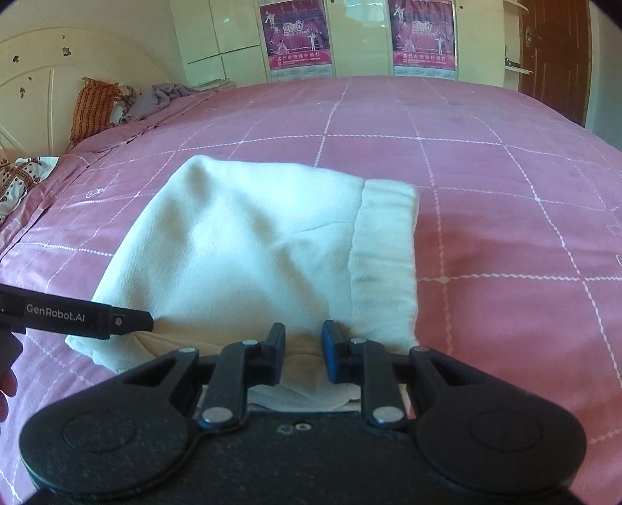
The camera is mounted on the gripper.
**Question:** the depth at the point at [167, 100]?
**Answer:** 101.7 centimetres

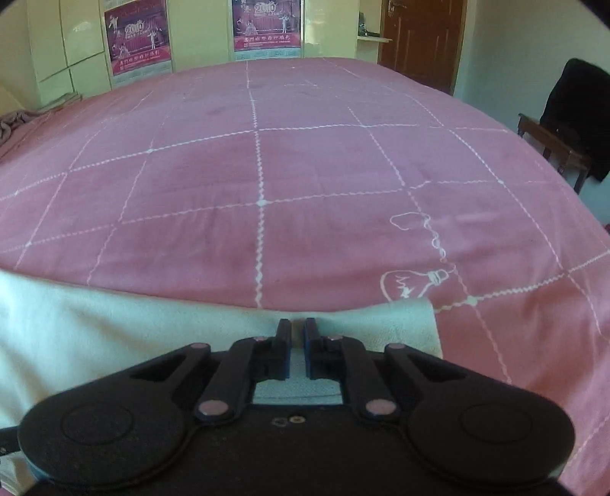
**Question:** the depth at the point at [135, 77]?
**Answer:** 120.4 centimetres

